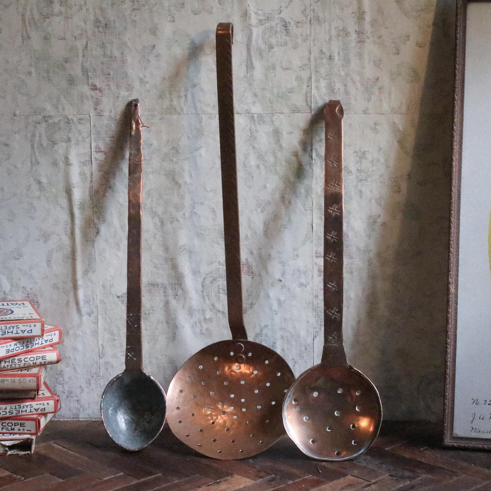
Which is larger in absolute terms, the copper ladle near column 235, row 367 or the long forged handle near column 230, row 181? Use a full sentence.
Measured along its longest side, the larger of the copper ladle near column 235, row 367 and the long forged handle near column 230, row 181 is the copper ladle.
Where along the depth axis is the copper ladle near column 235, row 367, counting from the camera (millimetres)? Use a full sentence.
The range from the camera to the copper ladle near column 235, row 367 is 948 millimetres.
